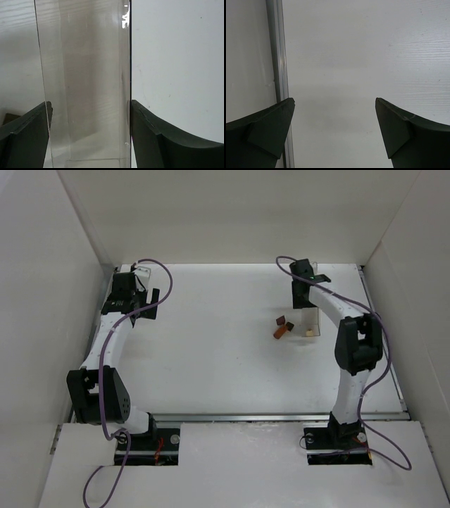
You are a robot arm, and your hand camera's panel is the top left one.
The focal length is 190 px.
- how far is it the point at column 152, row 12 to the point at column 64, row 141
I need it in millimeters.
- 187 mm
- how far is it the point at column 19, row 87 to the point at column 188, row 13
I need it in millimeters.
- 241 mm
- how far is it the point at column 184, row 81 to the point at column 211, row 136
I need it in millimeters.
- 137 mm
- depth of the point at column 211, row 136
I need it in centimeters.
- 36.2 cm
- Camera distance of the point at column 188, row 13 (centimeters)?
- 27.0 cm
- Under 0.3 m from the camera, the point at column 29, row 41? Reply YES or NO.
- YES
